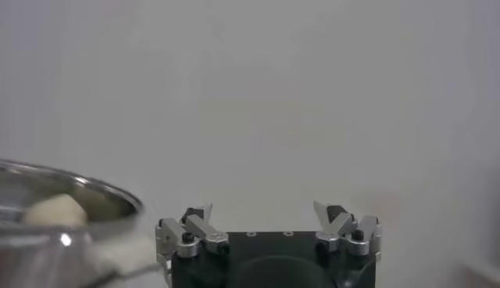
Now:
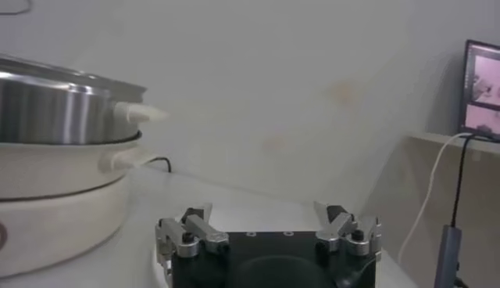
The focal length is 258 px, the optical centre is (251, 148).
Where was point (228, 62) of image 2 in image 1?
[255, 163]
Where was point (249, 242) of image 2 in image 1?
on the gripper
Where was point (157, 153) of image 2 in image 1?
hidden
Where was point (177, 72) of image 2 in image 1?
[202, 170]
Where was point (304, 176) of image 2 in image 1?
out of view
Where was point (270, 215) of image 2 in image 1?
out of view
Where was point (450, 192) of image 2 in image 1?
out of view
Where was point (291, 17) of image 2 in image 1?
[324, 121]
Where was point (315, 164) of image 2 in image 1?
out of view
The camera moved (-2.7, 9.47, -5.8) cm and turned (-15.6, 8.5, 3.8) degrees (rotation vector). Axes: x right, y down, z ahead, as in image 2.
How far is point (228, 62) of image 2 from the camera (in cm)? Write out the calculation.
In image 1: (255, 163)
Lens distortion: small
Corrected for the turn = (255, 163) rotated by (15.6, -8.5, -3.8) degrees = (215, 93)
Parallax in y = 93 - 62 = 31 px
Pixels from centre = 93 - 148 = -55 px
Depth = (focal length * move down - pixels from centre * move ahead) / parallax = (258 * 9.47 - (-55) * (-5.8)) / 31 = (2443.26 - 319) / 31 = 2124.26 / 31 = 68.5 cm
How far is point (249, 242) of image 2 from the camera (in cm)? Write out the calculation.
In image 1: it moves with the camera, so can't triangulate
Estimated depth: about 16.1 cm
